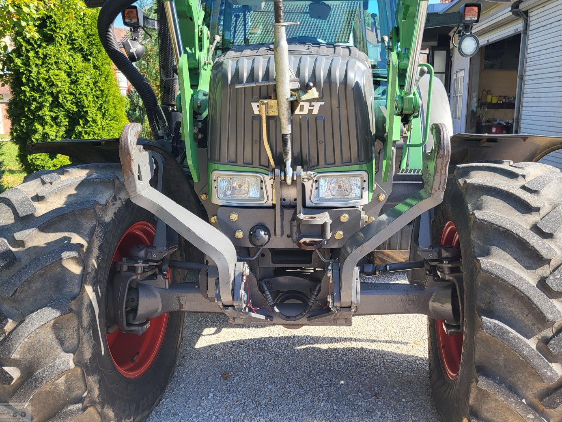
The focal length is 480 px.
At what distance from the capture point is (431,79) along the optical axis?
8.68ft

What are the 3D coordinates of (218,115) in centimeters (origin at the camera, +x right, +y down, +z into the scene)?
(-31, -47, 238)

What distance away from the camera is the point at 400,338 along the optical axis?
12.0 feet

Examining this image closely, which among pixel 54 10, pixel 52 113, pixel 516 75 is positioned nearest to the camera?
pixel 54 10

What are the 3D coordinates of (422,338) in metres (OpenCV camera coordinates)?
(1.08, 0.97, 3.64)

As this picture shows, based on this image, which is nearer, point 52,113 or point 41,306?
point 41,306

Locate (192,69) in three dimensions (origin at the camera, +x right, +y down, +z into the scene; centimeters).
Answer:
(-52, -83, 281)

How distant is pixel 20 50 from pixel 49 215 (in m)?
6.62

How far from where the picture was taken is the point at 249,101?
228cm

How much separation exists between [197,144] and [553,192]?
1.83 metres

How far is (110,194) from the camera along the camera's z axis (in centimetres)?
239

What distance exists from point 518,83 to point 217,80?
37.7 ft

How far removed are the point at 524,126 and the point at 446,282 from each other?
10587mm

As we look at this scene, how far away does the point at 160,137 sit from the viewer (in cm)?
415

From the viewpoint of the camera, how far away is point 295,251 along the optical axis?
2700 mm

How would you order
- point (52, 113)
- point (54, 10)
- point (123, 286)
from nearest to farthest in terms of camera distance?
point (123, 286), point (54, 10), point (52, 113)

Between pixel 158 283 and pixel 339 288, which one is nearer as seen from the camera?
pixel 339 288

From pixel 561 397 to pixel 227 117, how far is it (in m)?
1.89

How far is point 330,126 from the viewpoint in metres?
2.33

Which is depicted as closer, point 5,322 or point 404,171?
point 5,322

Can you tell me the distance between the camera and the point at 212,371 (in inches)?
129

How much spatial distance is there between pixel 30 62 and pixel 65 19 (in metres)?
0.89

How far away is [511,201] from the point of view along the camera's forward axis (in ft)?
7.06
